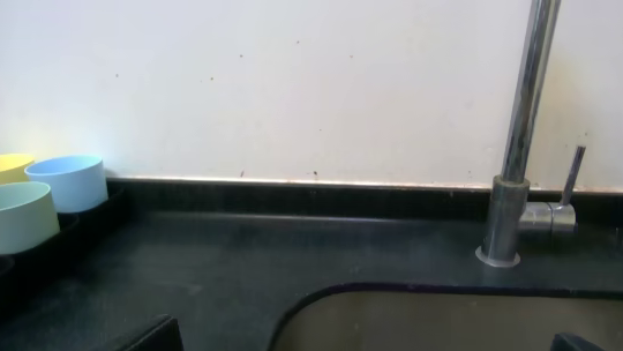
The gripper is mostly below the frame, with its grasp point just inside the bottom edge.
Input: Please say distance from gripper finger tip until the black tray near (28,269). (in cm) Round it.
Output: 41 cm
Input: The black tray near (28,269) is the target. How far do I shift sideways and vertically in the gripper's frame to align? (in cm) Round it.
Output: Left 32 cm / down 14 cm
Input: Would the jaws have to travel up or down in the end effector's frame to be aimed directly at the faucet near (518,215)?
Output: Down
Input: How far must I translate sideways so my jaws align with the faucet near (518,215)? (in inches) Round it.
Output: Right 6 in
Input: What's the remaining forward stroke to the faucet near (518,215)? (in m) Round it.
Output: 0.27 m
